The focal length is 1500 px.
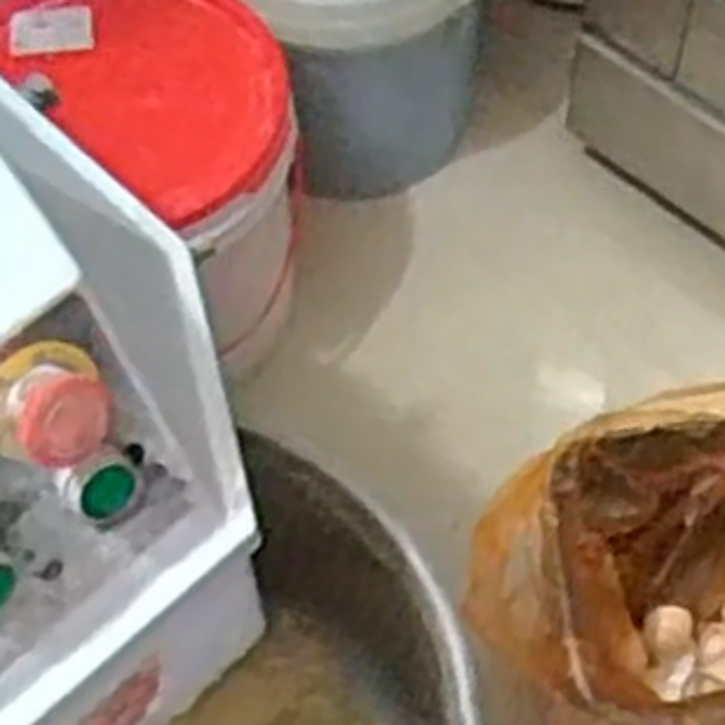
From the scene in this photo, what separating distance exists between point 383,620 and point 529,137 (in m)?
0.65

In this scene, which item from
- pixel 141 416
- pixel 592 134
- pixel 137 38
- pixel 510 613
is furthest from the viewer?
pixel 592 134

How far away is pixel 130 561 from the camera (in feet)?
2.21

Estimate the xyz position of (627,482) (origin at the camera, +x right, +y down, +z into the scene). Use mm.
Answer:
(219, 99, 1230)

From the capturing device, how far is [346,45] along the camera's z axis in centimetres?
141.4

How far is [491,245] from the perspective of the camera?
1.60 metres

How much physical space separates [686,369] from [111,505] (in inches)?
41.26

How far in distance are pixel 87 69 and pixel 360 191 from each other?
1.226 ft

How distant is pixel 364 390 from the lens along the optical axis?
5.130 ft

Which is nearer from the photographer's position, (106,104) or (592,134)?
(106,104)

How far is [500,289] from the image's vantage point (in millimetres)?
1600

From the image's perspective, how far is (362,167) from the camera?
1576 mm

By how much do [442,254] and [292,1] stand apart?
0.34 meters

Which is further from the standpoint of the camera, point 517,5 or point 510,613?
point 517,5

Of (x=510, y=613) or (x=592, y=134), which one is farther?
(x=592, y=134)

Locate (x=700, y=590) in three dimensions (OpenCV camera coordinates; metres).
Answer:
(0.305, 0.206, 1.347)

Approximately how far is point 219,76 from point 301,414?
390 millimetres

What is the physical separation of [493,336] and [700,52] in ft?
1.31

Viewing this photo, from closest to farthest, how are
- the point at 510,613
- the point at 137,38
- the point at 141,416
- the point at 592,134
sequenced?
the point at 141,416 → the point at 510,613 → the point at 137,38 → the point at 592,134

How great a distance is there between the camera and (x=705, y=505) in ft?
4.03

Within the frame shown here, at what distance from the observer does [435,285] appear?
1.60m

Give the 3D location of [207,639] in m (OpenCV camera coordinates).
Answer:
(-0.074, 0.134, 0.750)

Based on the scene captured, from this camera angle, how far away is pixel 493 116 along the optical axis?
1627mm
